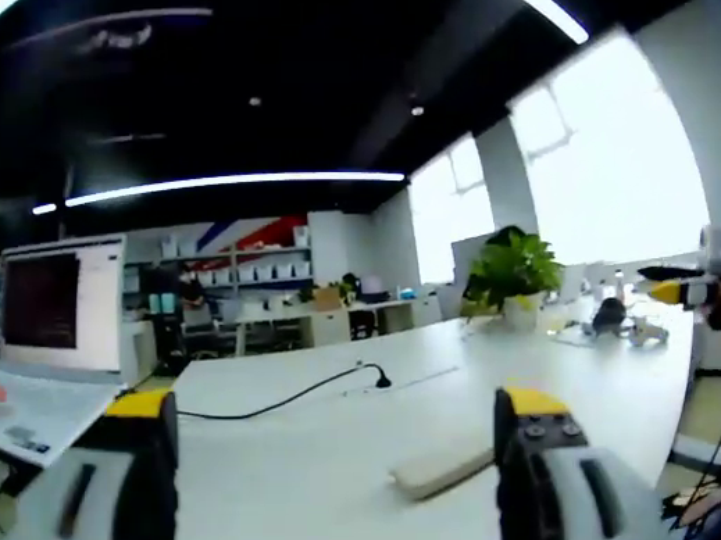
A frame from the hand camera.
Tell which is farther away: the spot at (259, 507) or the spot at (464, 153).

The spot at (464, 153)

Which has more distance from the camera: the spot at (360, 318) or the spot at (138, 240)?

The spot at (138, 240)

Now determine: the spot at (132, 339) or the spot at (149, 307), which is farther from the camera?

The spot at (149, 307)

